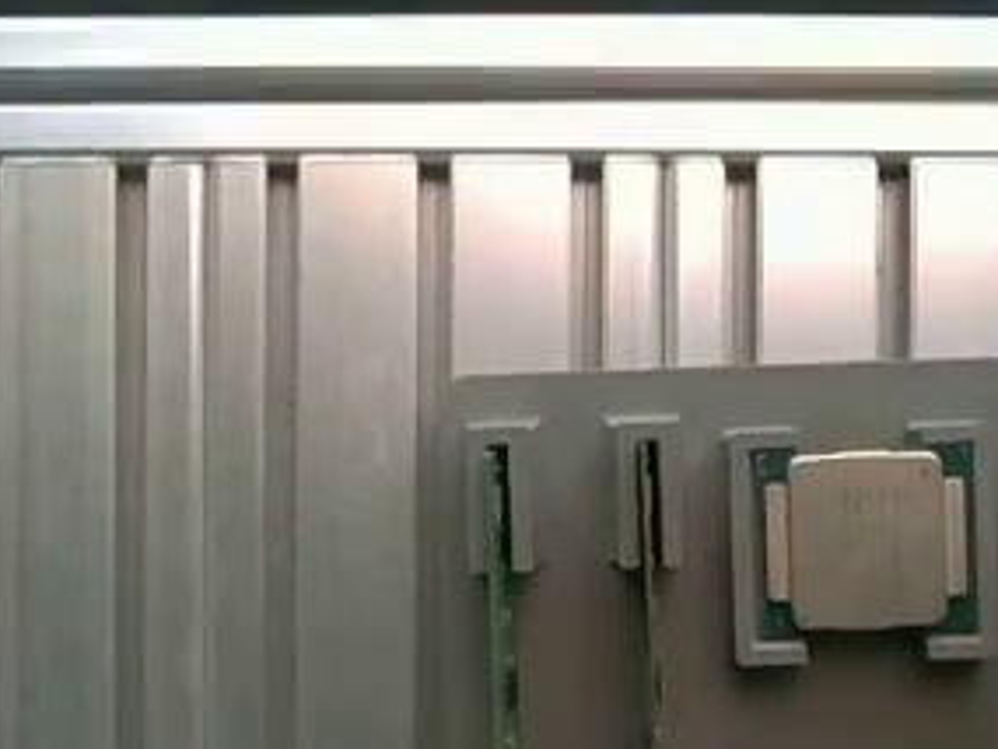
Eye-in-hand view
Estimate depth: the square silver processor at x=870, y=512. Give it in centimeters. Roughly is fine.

34 cm

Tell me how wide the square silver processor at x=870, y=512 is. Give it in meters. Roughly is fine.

0.04 m

